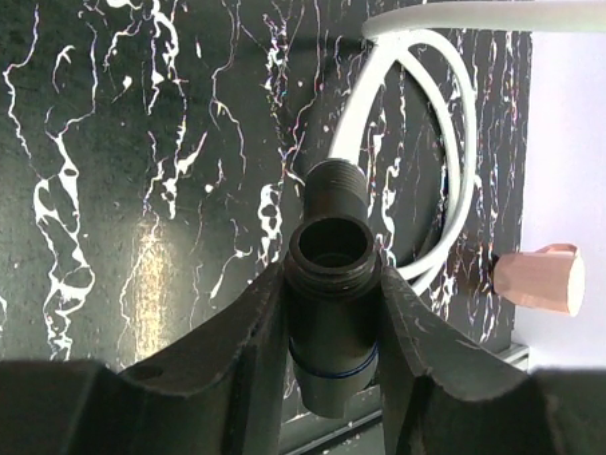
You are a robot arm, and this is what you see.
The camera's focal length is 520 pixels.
- point (139,117) depth (centimetres): 33.2
- point (129,107) z distance from camera (centimetres): 32.6
- spatial distance point (118,50) to point (393,280) (centimetres): 26.2
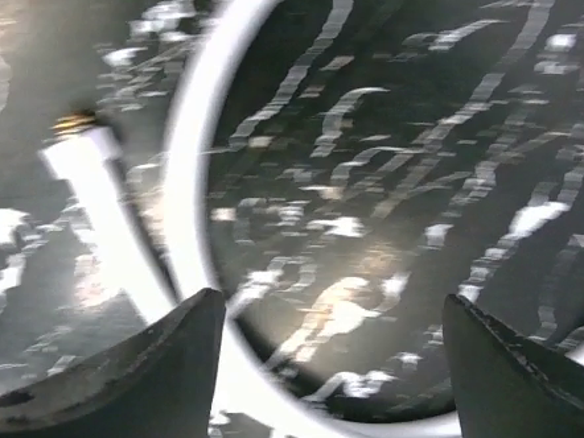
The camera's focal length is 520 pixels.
- point (478,286) depth (centimetres): 26.3
- point (494,8) z distance from camera (centimetres): 22.1
- spatial distance point (494,8) to point (72,272) (centimetres): 21.9
